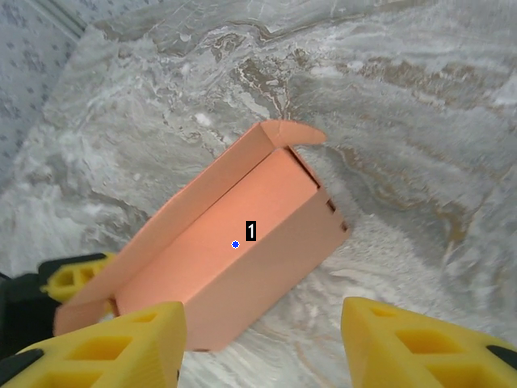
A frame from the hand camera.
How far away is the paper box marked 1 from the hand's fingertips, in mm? 87
